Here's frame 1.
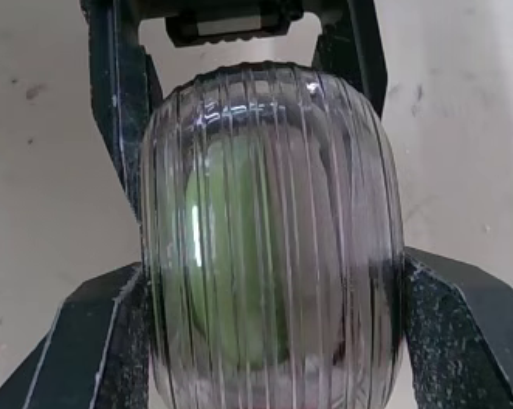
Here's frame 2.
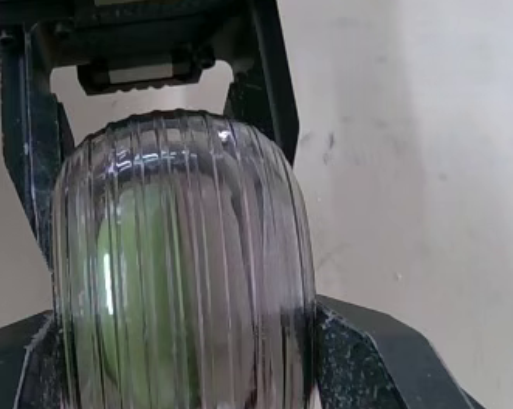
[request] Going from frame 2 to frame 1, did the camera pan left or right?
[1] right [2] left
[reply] [2]
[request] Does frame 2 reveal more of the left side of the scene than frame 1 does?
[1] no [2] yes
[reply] [1]
